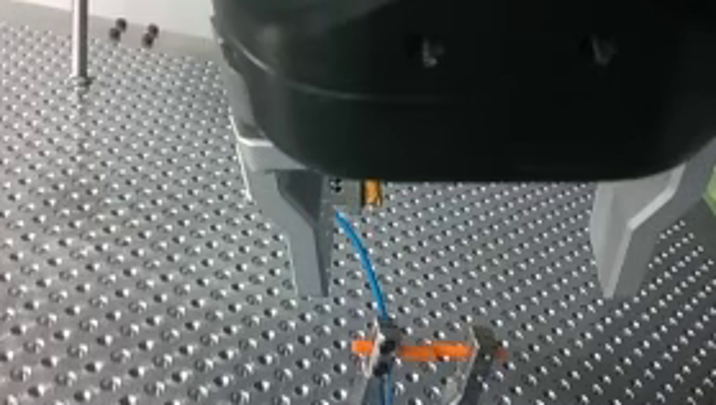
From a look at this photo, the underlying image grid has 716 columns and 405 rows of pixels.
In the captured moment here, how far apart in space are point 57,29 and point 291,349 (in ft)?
1.52

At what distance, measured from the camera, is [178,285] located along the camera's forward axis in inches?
17.71

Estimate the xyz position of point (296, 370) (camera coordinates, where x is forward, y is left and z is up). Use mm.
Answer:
(406, 32, -88)

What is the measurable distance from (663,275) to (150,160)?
1.269ft

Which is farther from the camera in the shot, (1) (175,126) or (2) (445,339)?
(1) (175,126)

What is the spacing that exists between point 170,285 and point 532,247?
26.6cm

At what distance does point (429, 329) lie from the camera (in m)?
0.46

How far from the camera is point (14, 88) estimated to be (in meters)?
0.62

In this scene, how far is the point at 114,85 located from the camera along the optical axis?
66.3 centimetres

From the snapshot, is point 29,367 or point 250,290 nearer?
point 29,367

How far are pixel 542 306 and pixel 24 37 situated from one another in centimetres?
50.6

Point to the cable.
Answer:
(368, 265)

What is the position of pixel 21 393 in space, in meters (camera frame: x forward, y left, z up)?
(0.360, 0.152, -0.087)

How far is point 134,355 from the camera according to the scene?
39.4 cm

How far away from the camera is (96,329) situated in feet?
1.33

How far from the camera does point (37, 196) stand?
501 millimetres

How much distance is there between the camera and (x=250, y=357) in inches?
16.09

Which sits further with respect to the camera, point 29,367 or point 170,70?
point 170,70

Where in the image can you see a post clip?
(419, 352)
